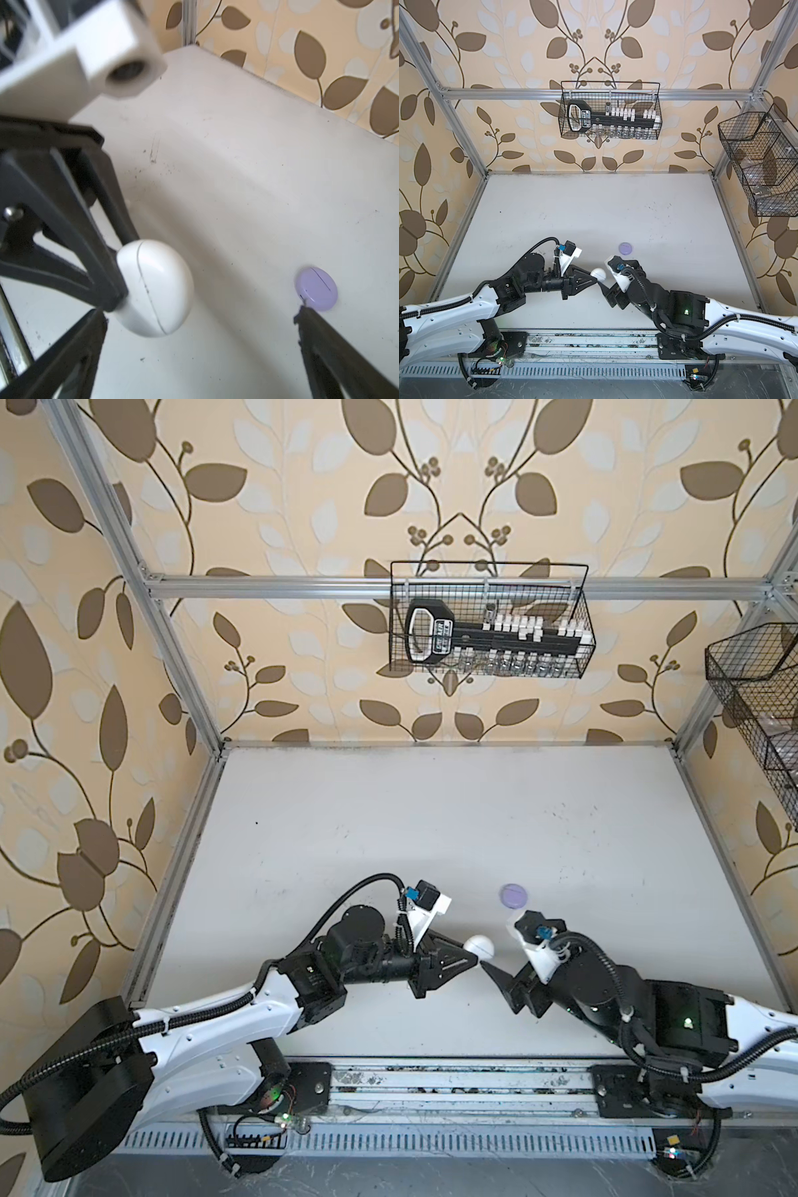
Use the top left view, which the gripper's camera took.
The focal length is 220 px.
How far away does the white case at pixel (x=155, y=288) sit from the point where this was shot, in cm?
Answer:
It's about 11.1 cm away.
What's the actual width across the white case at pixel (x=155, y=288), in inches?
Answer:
Something like 1.3 in.
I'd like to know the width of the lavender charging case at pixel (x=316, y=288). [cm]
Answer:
My estimate is 4.8 cm.
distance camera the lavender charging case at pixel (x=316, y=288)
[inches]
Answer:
I'd estimate 11.0 in.
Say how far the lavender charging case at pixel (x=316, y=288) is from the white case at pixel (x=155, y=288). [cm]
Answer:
Around 24.6 cm.
